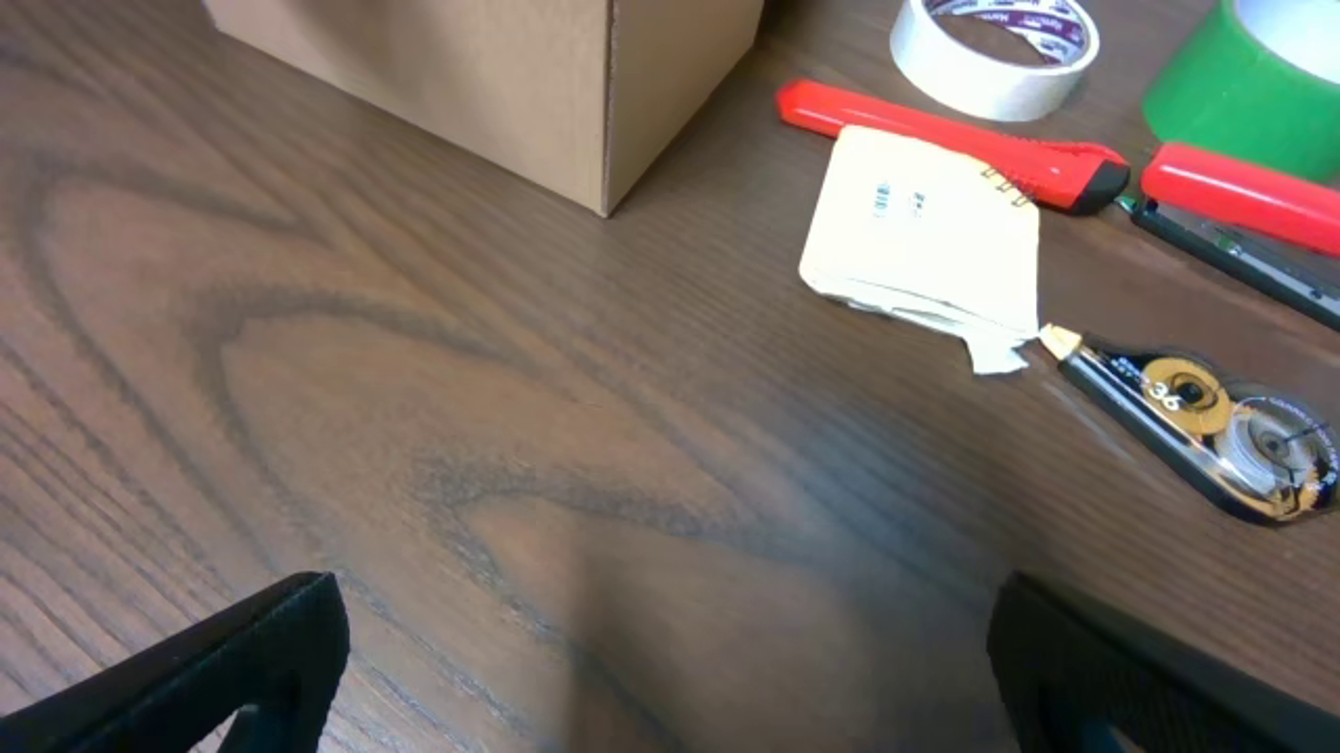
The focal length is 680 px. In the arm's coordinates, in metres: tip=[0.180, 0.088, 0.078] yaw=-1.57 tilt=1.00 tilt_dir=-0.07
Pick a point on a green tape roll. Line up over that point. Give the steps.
Green tape roll: at (1236, 103)
Spot straight below the gripper: (628, 703)
Error right in the picture ≈ 0.243 m
Error up in the picture ≈ 0.225 m
Picture right, in the arm's axes = (cos(yaw), sin(yaw)) = (cos(-1.57), sin(-1.57)) = (0.001, -1.000)
Picture up, in the arm's axes = (-sin(yaw), cos(yaw)) = (1.000, 0.001)
Move = error right × picture right + error up × picture up = 0.243 × (0.001, -1.000) + 0.225 × (1.000, 0.001) = (0.225, -0.243) m
New position = tip + move = (0.180, 0.088) + (0.225, -0.243) = (0.405, -0.155) m
Length of the move = √(0.225² + (-0.243)²) = 0.331 m
Lined up before moving (within 0.02 m)? 0.331 ≥ 0.02, so no
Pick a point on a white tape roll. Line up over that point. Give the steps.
White tape roll: at (989, 86)
Spot straight below the gripper: (628, 703)
Error right in the picture ≈ 0.149 m
Error up in the picture ≈ 0.245 m
Picture right, in the arm's axes = (cos(yaw), sin(yaw)) = (cos(-1.57), sin(-1.57)) = (0.001, -1.000)
Picture up, in the arm's axes = (-sin(yaw), cos(yaw)) = (1.000, 0.001)
Move = error right × picture right + error up × picture up = 0.149 × (0.001, -1.000) + 0.245 × (1.000, 0.001) = (0.245, -0.149) m
New position = tip + move = (0.180, 0.088) + (0.245, -0.149) = (0.425, -0.061) m
Length of the move = √(0.245² + (-0.149)²) = 0.287 m
Lined up before moving (within 0.02 m)? 0.287 ≥ 0.02, so no
